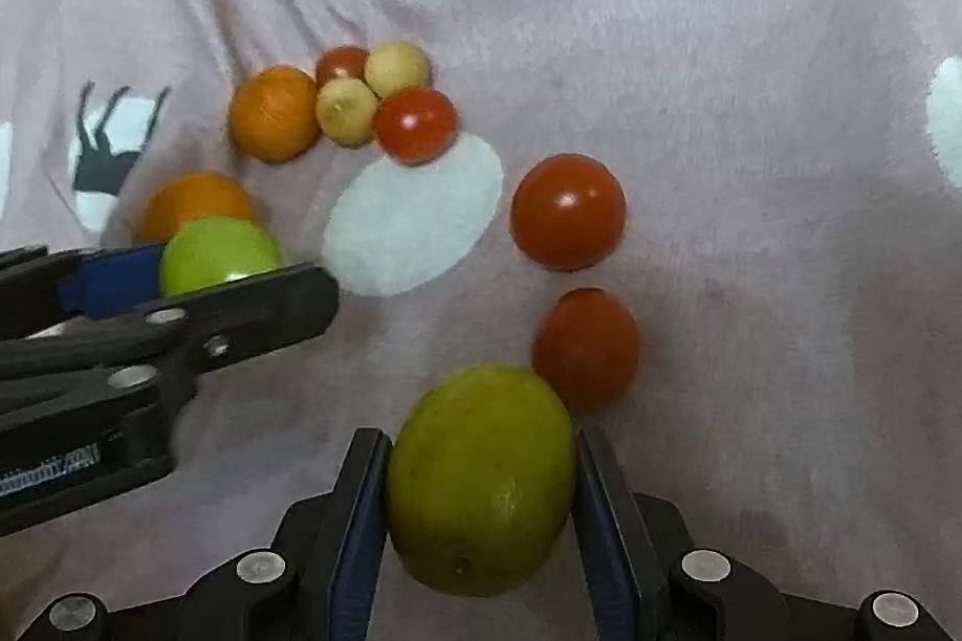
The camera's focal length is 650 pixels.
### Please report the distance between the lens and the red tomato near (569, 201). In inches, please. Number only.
6.6

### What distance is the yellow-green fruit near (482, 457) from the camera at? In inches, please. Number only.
4.1

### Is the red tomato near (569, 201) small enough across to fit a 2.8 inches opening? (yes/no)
yes

